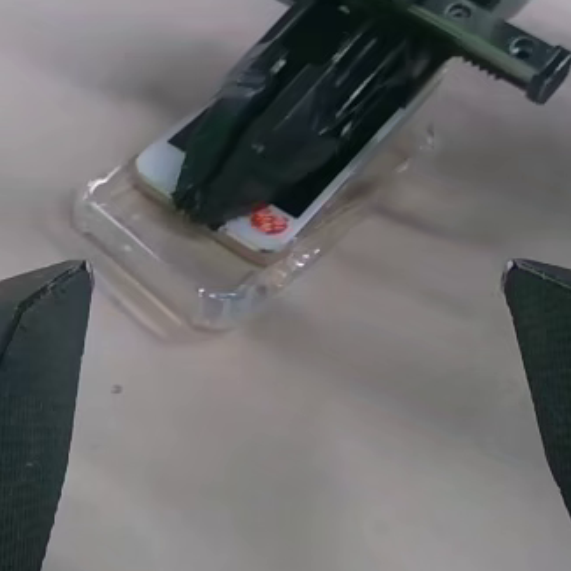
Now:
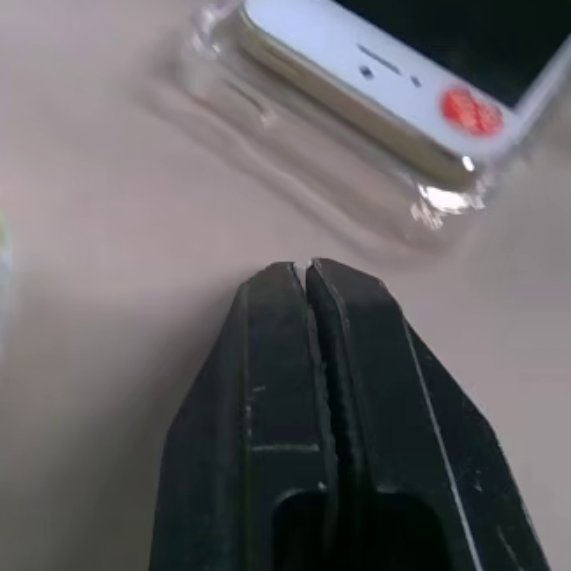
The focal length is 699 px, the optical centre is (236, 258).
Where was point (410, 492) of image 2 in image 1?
on the gripper
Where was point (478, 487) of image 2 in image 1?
on the gripper
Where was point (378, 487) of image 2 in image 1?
on the gripper
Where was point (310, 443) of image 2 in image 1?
on the gripper
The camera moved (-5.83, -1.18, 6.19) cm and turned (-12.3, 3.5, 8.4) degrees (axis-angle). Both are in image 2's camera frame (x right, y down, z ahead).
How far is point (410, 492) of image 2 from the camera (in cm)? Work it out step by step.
Match in image 1: it moves with the camera, so can't triangulate
Depth by eye ~ 5.6 cm
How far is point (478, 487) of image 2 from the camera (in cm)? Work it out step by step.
Match in image 1: it moves with the camera, so can't triangulate
Depth by eye ~ 5.8 cm
